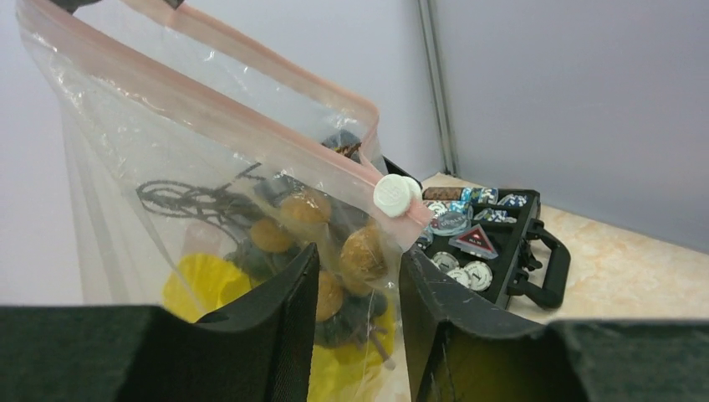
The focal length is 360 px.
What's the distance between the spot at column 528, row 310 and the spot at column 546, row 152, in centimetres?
36.4 cm
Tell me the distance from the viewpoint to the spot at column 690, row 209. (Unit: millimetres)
527 mm
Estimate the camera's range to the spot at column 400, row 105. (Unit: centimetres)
83.6 cm
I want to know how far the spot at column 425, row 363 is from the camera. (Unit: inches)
3.3 in
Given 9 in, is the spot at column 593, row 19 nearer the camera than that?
no
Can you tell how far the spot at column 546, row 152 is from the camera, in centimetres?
69.7 cm
